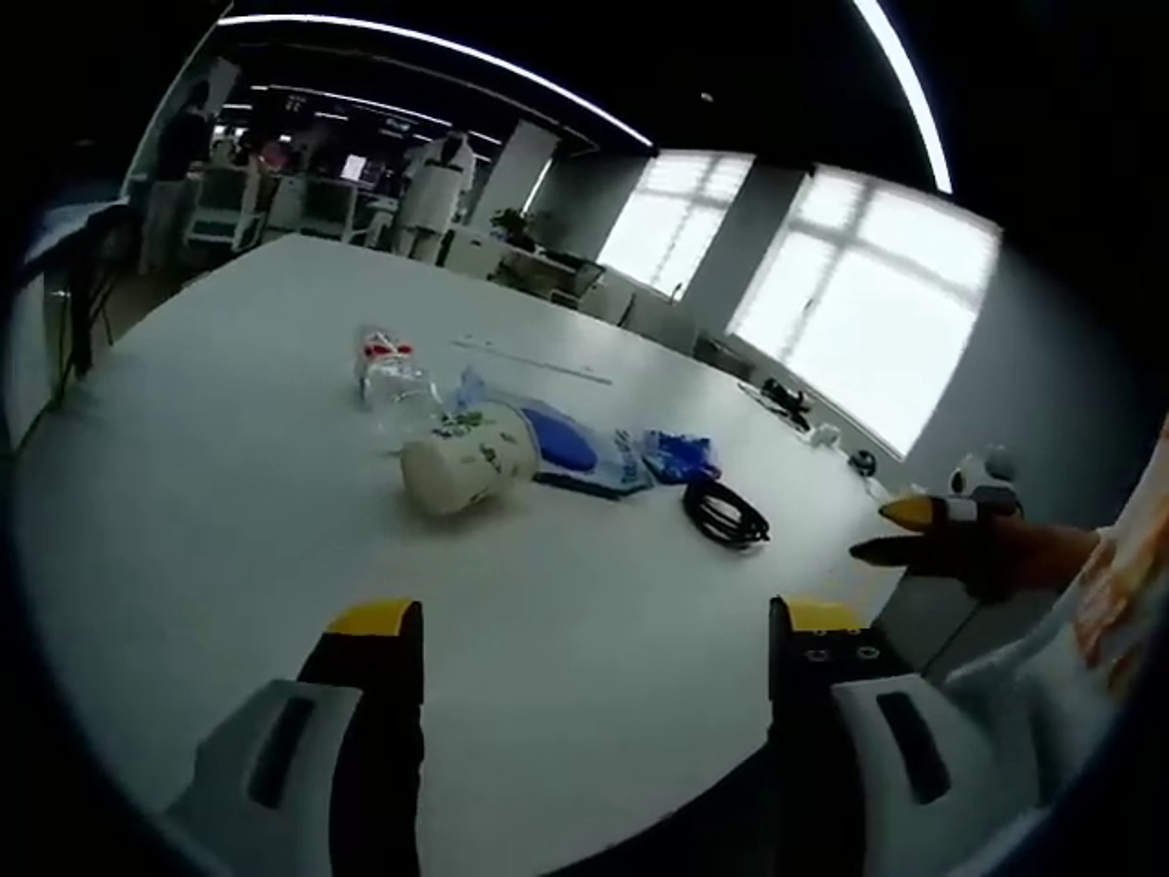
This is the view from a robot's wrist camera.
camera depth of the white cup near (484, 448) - 24 centimeters
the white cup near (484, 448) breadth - 6 centimeters
